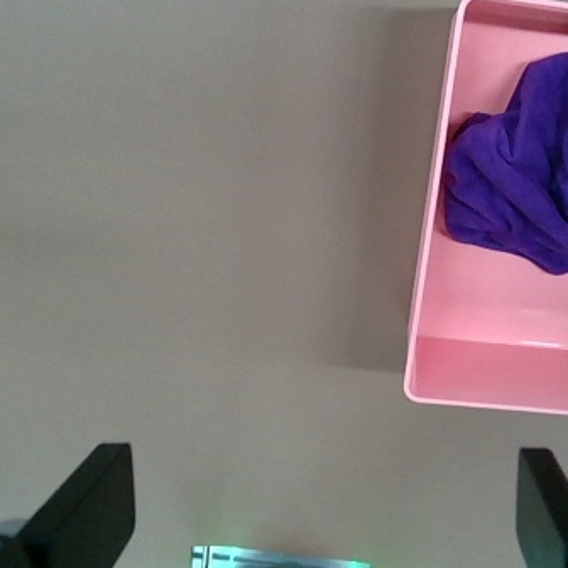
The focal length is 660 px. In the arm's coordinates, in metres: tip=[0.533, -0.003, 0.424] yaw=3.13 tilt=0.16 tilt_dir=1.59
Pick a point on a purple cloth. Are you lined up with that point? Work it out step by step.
Purple cloth: pixel (531, 195)
Going straight down, the gripper lands at: (355, 157)
Gap right in the image ≈ 0.146 m
Gap up in the image ≈ -0.026 m
Image right, in the arm's axes = (cos(yaw), sin(yaw)) = (cos(3.13), sin(3.13)) = (-1.000, 0.012)
Image up, in the arm's axes = (-sin(yaw), cos(yaw)) = (-0.012, -1.000)
Move = gap right × image right + gap up × image up = 0.146 × (-1.000, 0.012) + (-0.026) × (-0.012, -1.000) = (-0.146, 0.028) m
Target = tip + move = (0.533, -0.003) + (-0.146, 0.028) = (0.387, 0.025) m
Length of the move = √((-0.146)² + 0.028²) = 0.149 m
Lined up (within 0.02 m)? 0.149 ≥ 0.02, so no
